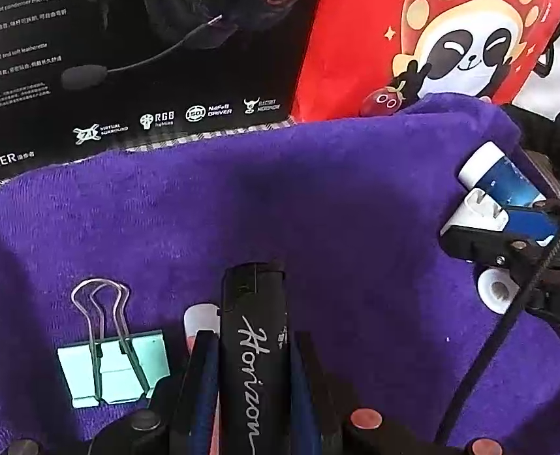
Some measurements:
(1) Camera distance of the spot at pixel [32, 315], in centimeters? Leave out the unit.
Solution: 13.8
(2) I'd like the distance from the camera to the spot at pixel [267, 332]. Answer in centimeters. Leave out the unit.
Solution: 11.6
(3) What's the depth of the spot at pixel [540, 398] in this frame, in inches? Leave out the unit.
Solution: 6.8
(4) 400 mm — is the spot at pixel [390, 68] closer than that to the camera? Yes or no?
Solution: Yes
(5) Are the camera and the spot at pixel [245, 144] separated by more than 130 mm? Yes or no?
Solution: Yes
